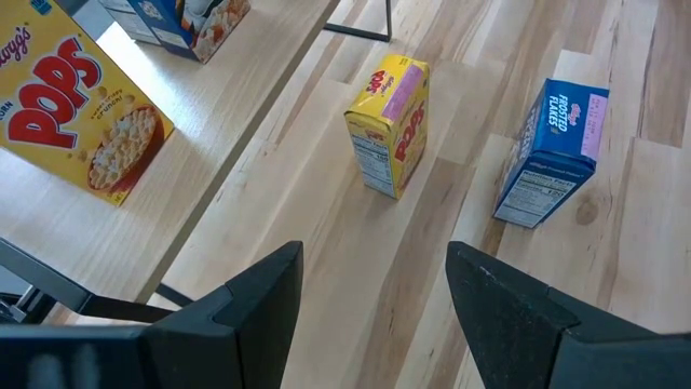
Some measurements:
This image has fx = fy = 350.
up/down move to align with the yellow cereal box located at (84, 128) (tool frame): 2.5 cm up.
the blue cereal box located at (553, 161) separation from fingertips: 18.5 cm.
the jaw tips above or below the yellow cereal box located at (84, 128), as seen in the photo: Below.
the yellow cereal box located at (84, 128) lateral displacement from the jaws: 16.4 cm left.
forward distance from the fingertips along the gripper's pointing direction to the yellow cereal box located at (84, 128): 10.6 cm.
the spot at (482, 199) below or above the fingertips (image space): Above.
